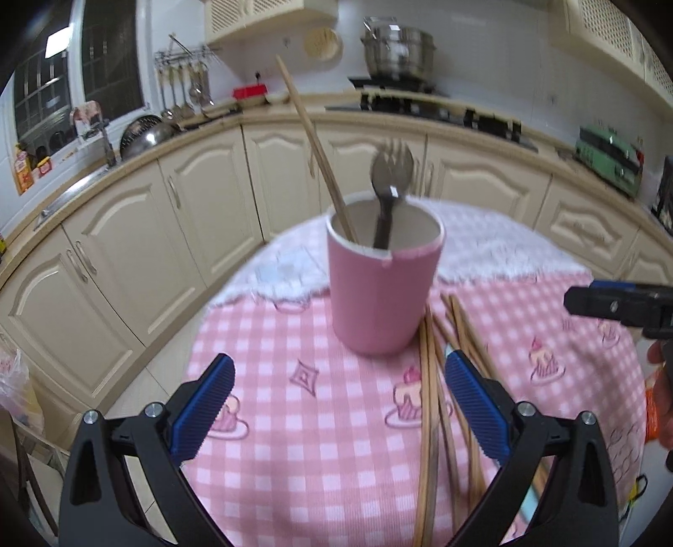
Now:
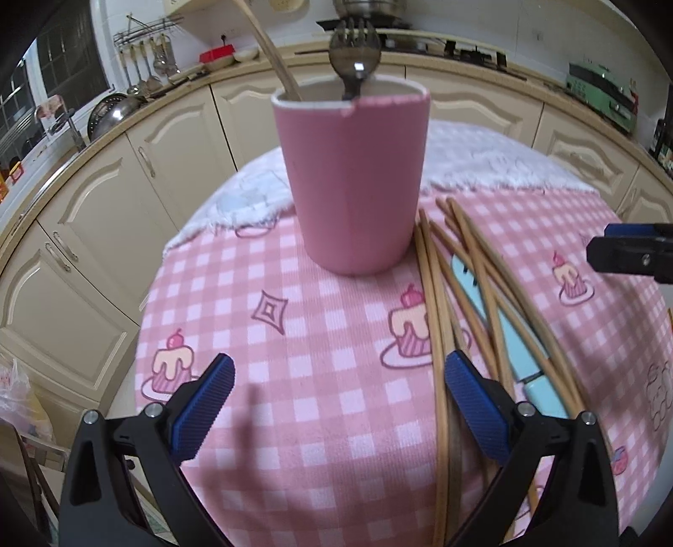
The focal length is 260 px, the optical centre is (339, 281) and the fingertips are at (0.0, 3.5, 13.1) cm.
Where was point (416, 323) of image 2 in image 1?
[412, 396]
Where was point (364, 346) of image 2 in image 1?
[374, 409]
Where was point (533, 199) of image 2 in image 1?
[525, 288]
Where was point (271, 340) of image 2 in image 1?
[304, 400]
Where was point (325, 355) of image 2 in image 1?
[345, 414]
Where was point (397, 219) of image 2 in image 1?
[408, 323]
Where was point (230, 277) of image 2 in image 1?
[271, 344]
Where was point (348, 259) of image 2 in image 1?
[368, 345]
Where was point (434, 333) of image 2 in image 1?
[425, 405]
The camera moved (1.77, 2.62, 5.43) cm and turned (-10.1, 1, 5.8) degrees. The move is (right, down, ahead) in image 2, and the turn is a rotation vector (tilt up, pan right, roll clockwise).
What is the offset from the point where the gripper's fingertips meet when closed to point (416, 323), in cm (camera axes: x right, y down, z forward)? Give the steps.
Match in image 1: (412, 396)
Lens distortion: too large to triangulate
Estimated depth ≈ 14.6 cm
Right of the camera ≈ 4.5 cm
Down from the camera ≈ 2.4 cm
Offset = (right, down, depth) − fingertips = (4.5, 2.4, 14.6) − (0.0, 3.5, 13.1) = (4.5, -1.1, 1.5) cm
Between the fingers? no
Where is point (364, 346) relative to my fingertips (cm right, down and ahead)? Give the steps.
Match in image 1: (374, 409)
Lens distortion: too large to triangulate
Estimated depth ≈ 14.1 cm
Right of the camera = (x − centre x) × depth ÷ focal length = (364 − 339) × 14.1 ÷ 260 = 1.4 cm
Down from the camera = (y − centre y) × depth ÷ focal length = (346 − 281) × 14.1 ÷ 260 = 3.5 cm
Offset = (right, down, depth) − fingertips = (1.4, 3.5, 14.1) − (0.0, 3.5, 13.1) = (1.4, 0.0, 1.0) cm
Between the fingers? maybe
